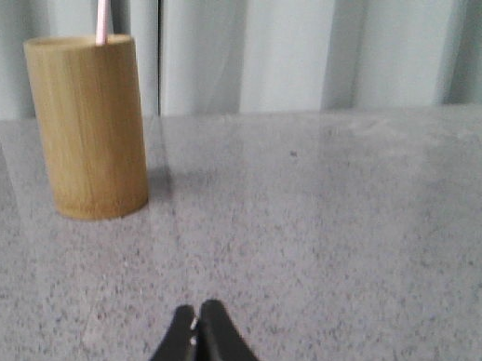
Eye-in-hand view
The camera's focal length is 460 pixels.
**Question:** Should a planner that only sees the left half of the picture be able to grasp the bamboo holder at pixel 84,83?
**Answer:** yes

**Question:** Where would you grab the bamboo holder at pixel 84,83, its right or left side, to pull it out toward the nearest side edge of the image?
**Answer:** left

